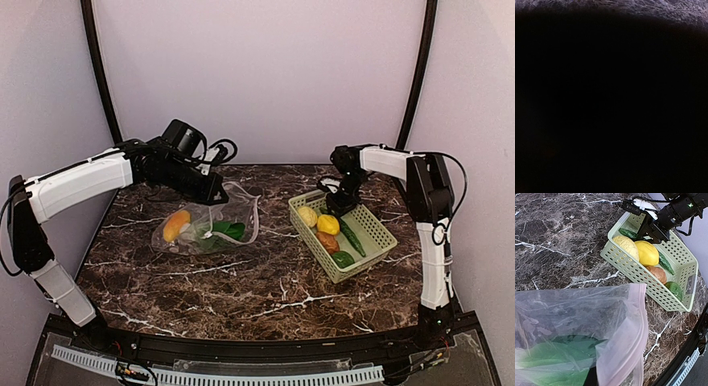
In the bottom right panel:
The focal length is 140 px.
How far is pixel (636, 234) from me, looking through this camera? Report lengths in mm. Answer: Somewhere near 382 mm.
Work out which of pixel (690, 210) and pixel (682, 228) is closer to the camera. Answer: Pixel (690, 210) is closest.
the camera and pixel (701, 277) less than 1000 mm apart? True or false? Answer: true
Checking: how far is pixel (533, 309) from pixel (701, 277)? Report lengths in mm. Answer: ~690 mm
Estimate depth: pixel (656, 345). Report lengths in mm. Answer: The camera is 365 mm from pixel (656, 345).
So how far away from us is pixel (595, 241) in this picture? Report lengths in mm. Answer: Estimated at 351 mm.
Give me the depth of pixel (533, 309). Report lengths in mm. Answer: I'd say 264 mm.
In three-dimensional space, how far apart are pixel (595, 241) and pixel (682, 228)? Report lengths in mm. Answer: About 503 mm apart.
